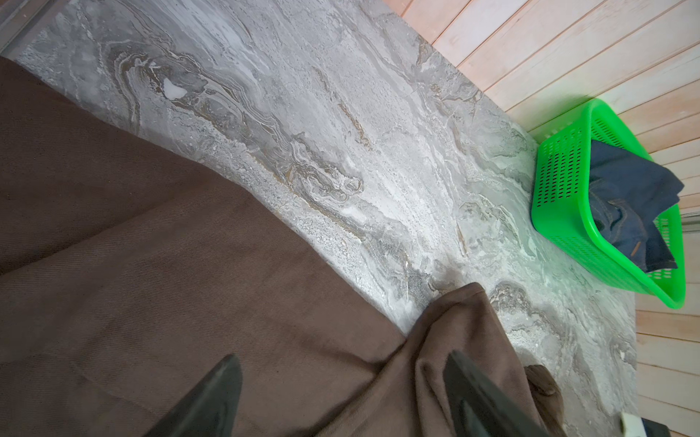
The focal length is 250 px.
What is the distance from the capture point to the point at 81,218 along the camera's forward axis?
0.196m

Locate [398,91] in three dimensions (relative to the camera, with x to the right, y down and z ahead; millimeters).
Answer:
(73, -180, 382)

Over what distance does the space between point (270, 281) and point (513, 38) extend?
0.513 metres

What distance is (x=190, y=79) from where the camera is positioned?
0.254 meters

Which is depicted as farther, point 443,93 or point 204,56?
point 443,93

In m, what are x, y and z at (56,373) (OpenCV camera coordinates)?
(-0.224, 0.110, 0.176)

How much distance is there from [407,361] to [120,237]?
1.068ft

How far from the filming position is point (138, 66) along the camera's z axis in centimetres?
23.5

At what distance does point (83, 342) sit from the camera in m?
0.185

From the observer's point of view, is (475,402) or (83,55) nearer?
(475,402)

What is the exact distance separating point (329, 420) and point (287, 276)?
0.489ft

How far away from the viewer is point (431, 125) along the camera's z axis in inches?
15.81

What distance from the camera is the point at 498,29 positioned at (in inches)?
16.24

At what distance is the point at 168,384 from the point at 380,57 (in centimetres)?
44.7

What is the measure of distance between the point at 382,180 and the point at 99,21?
1.071 ft

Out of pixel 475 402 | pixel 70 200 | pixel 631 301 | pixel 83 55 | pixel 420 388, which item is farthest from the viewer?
pixel 631 301

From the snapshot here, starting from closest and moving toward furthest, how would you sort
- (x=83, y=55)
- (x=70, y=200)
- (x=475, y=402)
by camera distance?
(x=475, y=402) < (x=70, y=200) < (x=83, y=55)

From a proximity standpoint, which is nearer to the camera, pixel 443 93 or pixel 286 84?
pixel 286 84

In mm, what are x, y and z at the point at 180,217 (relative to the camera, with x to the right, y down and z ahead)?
(-162, 0, 229)

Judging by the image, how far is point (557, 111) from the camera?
505 mm

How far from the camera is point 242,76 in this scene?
27.9 centimetres

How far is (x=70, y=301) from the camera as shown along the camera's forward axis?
0.611ft

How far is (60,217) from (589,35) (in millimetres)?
678
